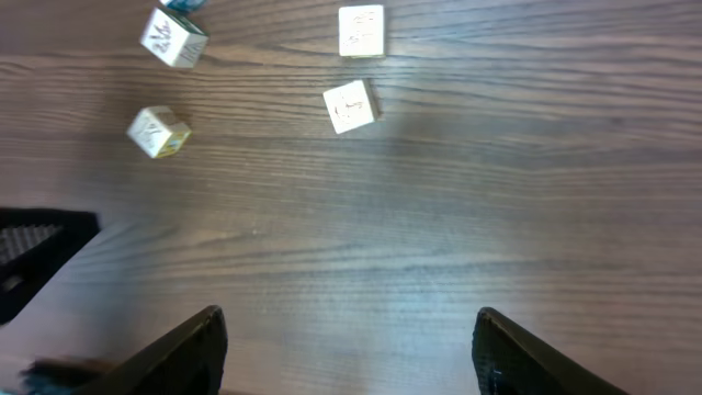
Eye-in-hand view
grip width for the pale block at x=349, y=102:
3.2 cm
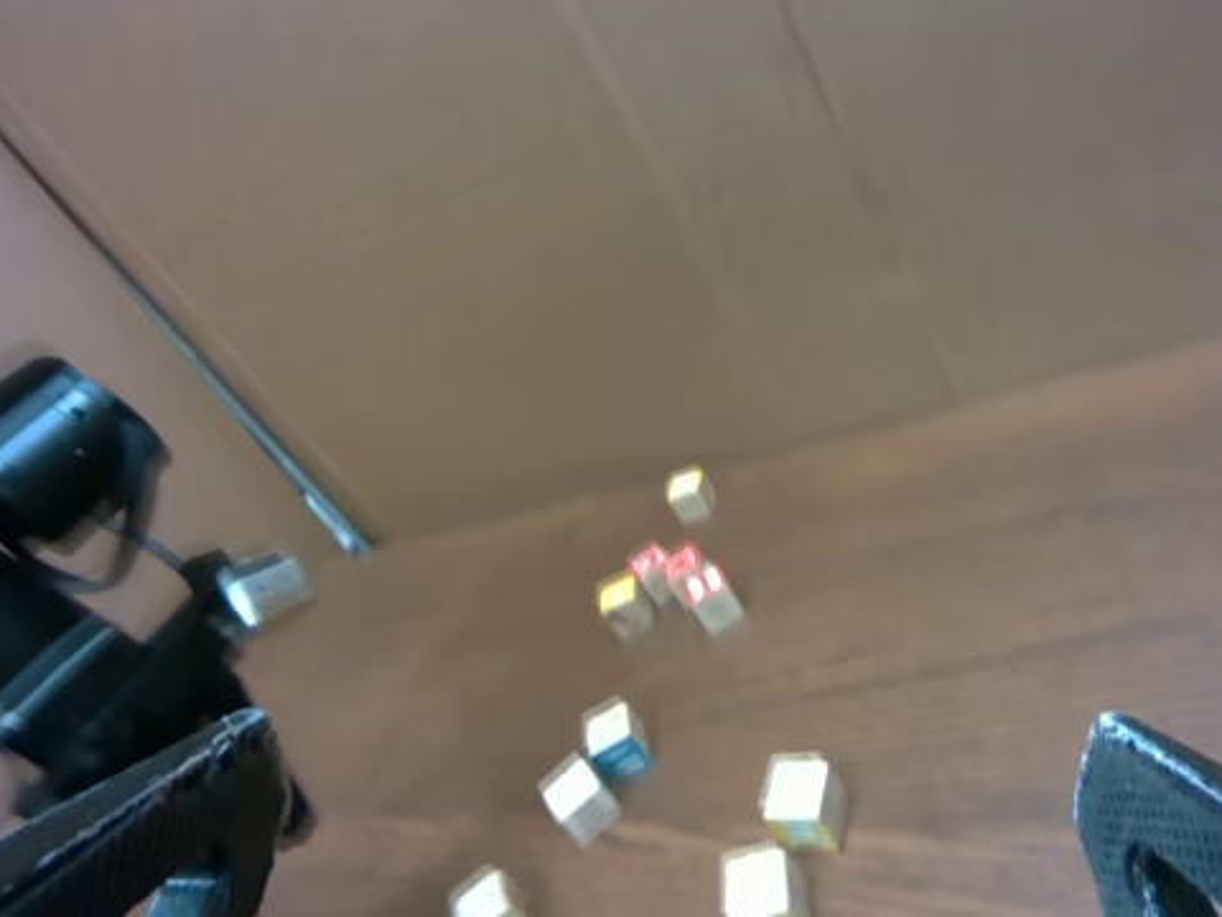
grip width for the block at x=800, y=801:
4.2 cm
